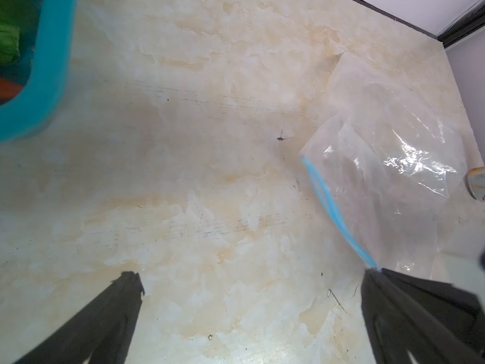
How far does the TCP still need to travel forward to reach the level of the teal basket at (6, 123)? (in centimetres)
3.4
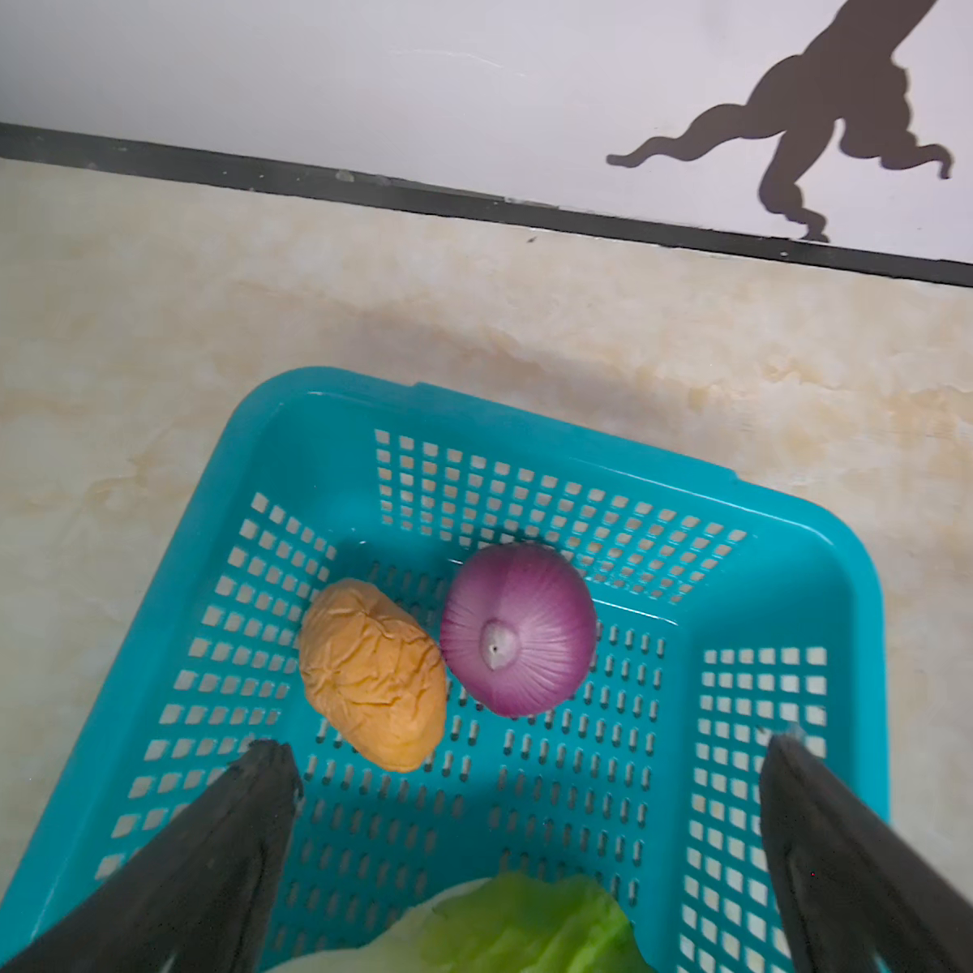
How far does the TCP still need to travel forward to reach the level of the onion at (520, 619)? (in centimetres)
11.9
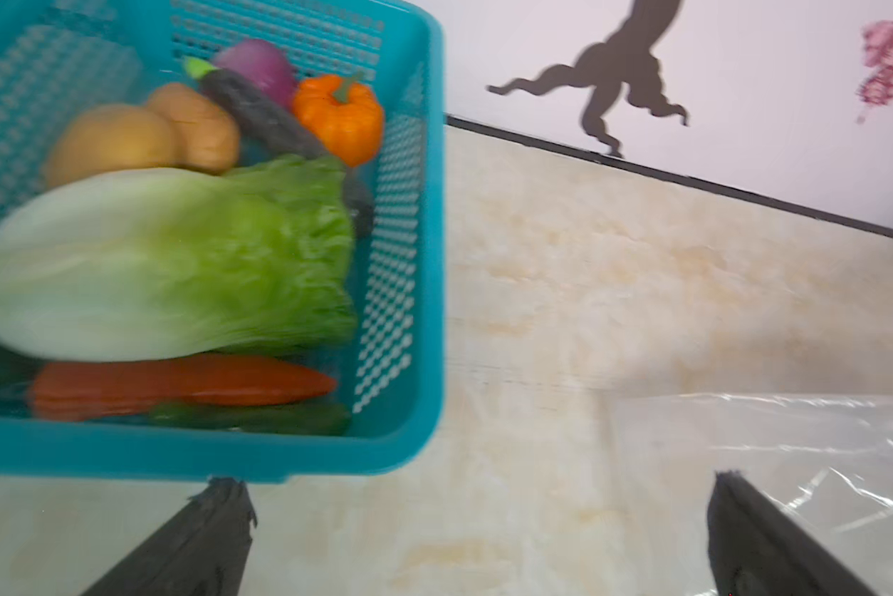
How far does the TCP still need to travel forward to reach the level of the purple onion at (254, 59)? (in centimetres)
32.9
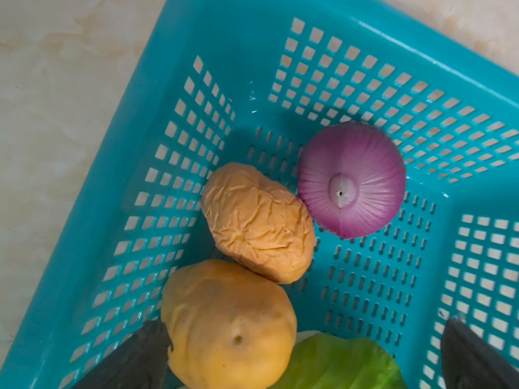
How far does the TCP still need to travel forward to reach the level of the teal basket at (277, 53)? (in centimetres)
12.0
